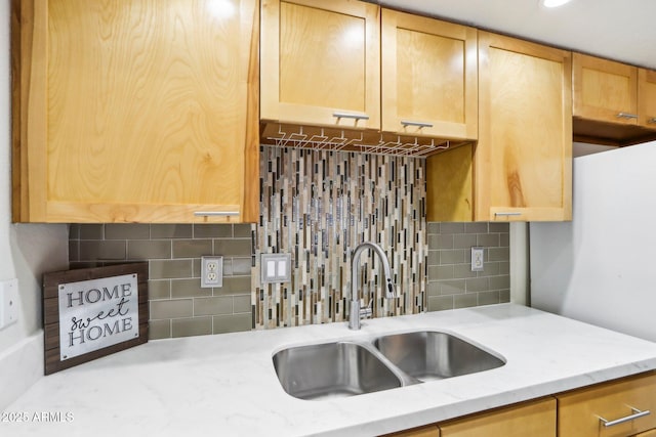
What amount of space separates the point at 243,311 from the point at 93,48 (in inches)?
38.4

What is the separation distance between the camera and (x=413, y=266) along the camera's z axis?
1.59 m

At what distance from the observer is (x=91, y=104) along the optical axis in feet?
2.91

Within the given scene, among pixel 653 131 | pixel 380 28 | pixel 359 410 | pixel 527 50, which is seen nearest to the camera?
pixel 359 410

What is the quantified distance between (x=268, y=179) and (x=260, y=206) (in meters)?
0.11

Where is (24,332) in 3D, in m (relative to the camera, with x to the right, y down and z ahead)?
(-0.80, 0.30, 0.89)

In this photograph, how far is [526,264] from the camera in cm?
181

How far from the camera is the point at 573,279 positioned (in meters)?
1.54

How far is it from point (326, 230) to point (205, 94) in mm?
715

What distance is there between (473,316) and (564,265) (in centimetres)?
50

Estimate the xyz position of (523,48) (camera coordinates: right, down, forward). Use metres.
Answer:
(0.78, -0.68, 1.36)

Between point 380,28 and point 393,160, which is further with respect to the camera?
point 393,160

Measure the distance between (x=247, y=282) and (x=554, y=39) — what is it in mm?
1619

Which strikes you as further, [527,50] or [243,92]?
[527,50]

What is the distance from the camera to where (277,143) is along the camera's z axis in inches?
53.4

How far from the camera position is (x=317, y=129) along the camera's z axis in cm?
114

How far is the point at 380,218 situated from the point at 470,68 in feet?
2.26

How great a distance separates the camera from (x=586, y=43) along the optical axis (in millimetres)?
1443

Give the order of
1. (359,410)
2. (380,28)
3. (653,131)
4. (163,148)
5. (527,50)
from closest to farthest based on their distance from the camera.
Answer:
1. (359,410)
2. (163,148)
3. (380,28)
4. (527,50)
5. (653,131)

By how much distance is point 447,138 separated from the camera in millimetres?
1250

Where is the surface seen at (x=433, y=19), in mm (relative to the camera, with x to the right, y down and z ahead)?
(379, -717, 1222)

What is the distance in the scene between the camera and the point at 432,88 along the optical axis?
1.23 meters

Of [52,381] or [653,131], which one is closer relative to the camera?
[52,381]
